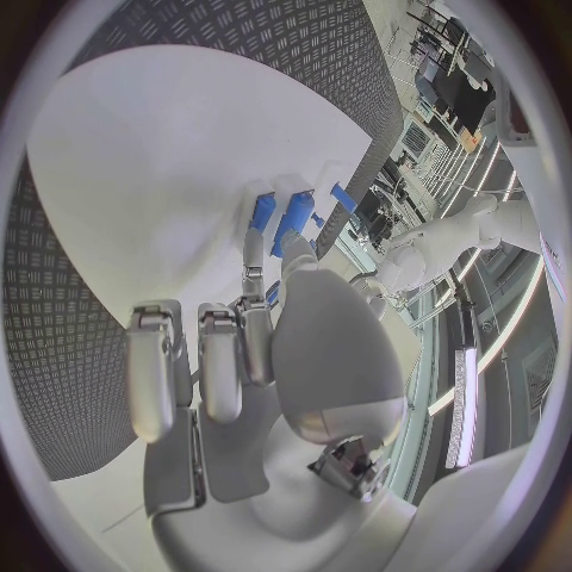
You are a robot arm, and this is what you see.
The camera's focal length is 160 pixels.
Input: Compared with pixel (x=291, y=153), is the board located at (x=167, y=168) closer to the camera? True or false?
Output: true
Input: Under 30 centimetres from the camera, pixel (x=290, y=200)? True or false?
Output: true
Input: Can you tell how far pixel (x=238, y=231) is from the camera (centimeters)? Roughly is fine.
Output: 14
